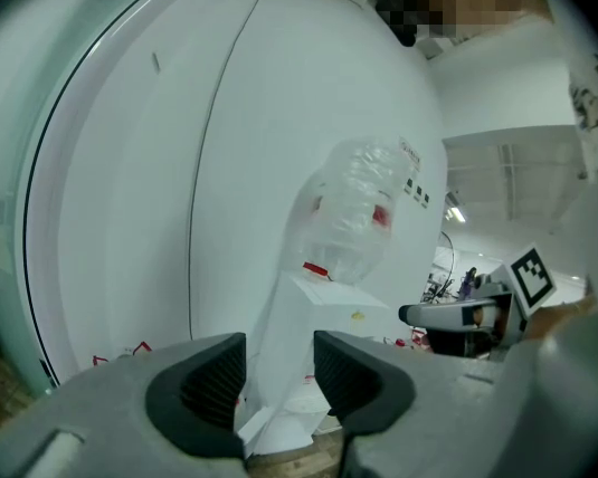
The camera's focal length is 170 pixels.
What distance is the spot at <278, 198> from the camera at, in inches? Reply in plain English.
In this image, the depth of the spot at <278, 198> is roughly 22.7 inches.
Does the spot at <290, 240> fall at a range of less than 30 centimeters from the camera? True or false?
False.
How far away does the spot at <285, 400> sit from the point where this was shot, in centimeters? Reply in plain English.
The z-distance from the camera to the spot at <285, 400> is 38.4 centimeters.
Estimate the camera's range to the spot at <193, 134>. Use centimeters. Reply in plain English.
The spot at <193, 134> has a depth from the camera of 42.3 centimeters.
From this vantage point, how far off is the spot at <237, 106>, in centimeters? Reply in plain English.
The spot at <237, 106> sits 46.9 centimeters from the camera.
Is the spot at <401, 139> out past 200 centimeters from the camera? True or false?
False.
